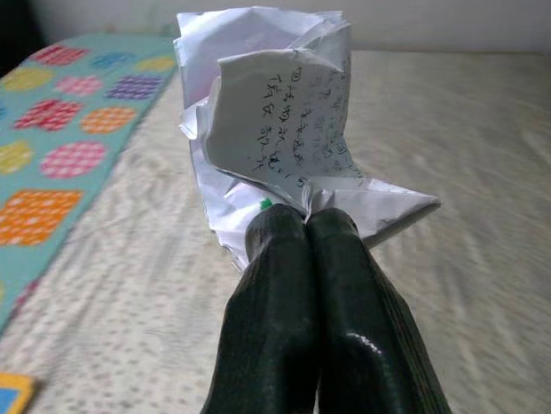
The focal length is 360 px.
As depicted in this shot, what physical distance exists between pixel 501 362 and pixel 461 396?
74 millimetres

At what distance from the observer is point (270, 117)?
4.78 inches

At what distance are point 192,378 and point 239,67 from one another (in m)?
0.40

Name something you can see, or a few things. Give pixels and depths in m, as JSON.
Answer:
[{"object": "crumpled paper", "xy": [270, 112], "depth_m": 0.120}]

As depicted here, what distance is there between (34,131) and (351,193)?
90.8 centimetres

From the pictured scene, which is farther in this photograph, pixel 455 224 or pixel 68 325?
pixel 455 224

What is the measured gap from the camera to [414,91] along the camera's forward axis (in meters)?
0.97

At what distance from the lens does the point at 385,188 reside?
129mm

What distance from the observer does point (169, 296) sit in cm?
49.7

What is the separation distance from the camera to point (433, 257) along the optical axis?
55.1cm

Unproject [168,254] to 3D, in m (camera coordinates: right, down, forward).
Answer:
(-0.165, 0.073, 0.552)

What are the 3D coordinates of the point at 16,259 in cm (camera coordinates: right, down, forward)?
(-39.6, 8.1, 54.6)

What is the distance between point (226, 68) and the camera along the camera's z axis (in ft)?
0.34

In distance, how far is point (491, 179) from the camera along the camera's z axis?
699mm

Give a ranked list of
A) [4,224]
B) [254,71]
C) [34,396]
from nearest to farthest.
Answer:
1. [254,71]
2. [34,396]
3. [4,224]

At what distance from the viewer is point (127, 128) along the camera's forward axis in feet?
2.70

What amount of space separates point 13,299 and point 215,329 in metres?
0.29

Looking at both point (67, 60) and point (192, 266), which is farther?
point (67, 60)
